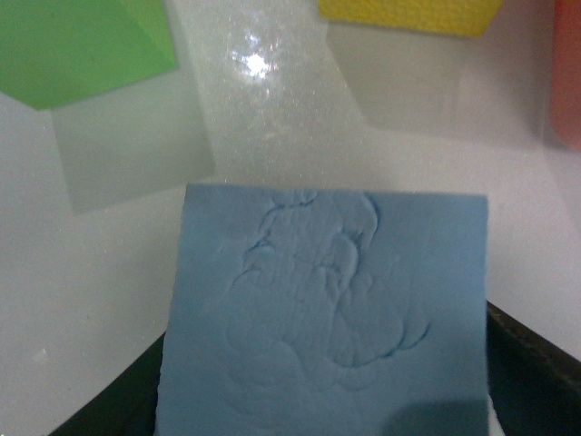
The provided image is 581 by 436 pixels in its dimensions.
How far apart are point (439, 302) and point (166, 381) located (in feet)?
0.173

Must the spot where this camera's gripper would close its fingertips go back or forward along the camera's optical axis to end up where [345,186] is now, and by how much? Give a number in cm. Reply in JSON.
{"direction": "forward", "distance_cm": 3.7}

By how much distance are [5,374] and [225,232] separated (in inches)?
5.53

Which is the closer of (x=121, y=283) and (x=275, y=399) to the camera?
(x=275, y=399)

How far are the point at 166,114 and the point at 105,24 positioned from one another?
0.041 meters

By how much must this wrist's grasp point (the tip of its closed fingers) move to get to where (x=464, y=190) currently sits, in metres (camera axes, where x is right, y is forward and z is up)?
(0.056, 0.032, 0.034)

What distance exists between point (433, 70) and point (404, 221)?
0.317 ft

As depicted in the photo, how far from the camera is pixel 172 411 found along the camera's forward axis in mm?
67

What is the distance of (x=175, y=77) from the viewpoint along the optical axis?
0.490 feet

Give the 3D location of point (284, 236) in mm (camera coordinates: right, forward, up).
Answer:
(-1, 69, -3)

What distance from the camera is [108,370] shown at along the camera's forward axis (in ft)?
0.460

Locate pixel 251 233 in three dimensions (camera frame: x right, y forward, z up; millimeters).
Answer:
(-8, 70, -2)

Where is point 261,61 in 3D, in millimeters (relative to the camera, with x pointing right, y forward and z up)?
(-12, 146, 66)

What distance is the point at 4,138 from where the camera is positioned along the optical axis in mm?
156

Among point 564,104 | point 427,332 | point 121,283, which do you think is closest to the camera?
point 427,332

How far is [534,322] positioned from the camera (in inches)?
4.93

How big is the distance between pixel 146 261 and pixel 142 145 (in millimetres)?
47

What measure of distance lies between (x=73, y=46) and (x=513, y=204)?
16.0 centimetres

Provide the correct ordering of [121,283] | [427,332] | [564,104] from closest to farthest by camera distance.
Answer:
[427,332] → [564,104] → [121,283]

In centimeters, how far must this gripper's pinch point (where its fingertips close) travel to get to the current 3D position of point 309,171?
5.8

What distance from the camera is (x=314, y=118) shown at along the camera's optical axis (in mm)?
141

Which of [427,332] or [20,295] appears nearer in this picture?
[427,332]

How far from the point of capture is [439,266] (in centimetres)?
6.5

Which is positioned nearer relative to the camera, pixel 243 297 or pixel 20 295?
pixel 243 297

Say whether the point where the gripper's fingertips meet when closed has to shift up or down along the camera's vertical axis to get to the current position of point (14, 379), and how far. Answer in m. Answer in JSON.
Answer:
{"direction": "down", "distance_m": 0.041}

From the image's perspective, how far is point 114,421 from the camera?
2.39 inches

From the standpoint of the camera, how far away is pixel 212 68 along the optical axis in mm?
148
